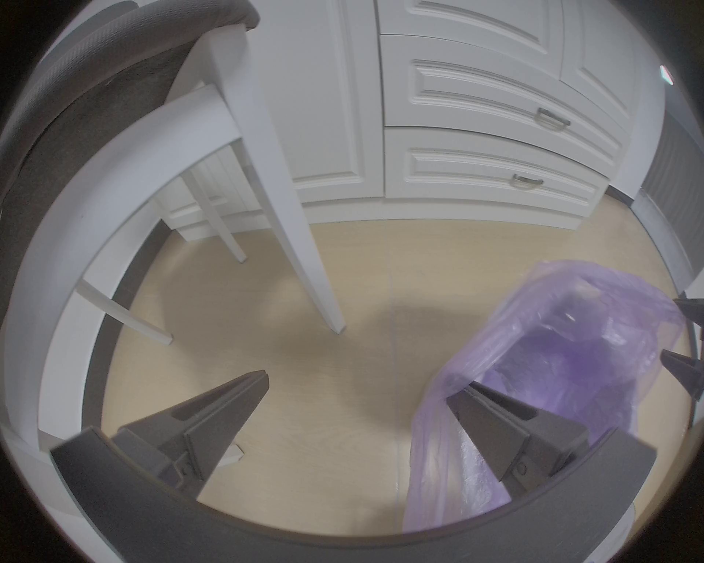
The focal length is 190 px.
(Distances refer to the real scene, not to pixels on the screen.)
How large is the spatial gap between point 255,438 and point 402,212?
2.096ft

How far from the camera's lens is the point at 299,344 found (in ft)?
1.209

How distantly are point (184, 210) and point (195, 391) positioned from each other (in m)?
0.561

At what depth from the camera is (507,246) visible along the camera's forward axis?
445mm

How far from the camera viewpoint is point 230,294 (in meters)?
0.458

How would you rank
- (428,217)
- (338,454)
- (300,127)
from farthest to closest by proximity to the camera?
(428,217) > (300,127) > (338,454)

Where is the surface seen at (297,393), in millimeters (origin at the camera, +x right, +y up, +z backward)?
(-100, -208, -315)

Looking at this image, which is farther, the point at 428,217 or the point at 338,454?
the point at 428,217

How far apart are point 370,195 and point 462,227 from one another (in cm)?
28.6

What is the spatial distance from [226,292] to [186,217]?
0.341m

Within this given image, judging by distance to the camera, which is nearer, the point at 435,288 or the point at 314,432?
the point at 314,432

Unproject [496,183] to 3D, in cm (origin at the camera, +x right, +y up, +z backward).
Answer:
(38.3, 26.1, -39.1)

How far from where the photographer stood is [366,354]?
0.344 m

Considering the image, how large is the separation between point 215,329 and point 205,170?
421 millimetres

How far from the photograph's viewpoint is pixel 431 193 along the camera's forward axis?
0.447m

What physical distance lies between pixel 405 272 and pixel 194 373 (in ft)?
1.851

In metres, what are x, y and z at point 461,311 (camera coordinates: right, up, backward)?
(0.232, -0.062, -0.367)

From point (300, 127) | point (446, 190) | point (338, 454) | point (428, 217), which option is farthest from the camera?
point (428, 217)

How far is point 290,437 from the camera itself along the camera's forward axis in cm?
27.1

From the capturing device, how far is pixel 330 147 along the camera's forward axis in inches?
14.31

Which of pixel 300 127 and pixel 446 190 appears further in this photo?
pixel 446 190

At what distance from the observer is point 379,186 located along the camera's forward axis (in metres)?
0.444

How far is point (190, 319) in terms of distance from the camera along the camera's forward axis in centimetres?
42.8
